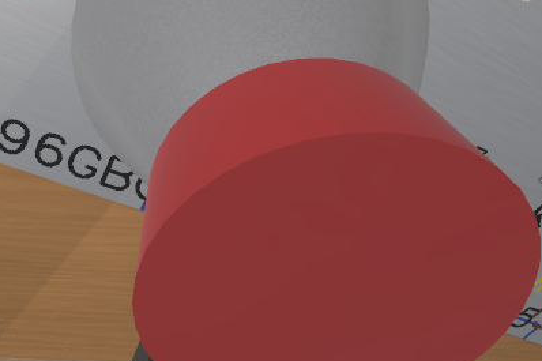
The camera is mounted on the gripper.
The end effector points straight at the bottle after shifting 0.01 m right and 0.06 m up.
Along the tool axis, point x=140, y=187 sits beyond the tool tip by 0.11 m.
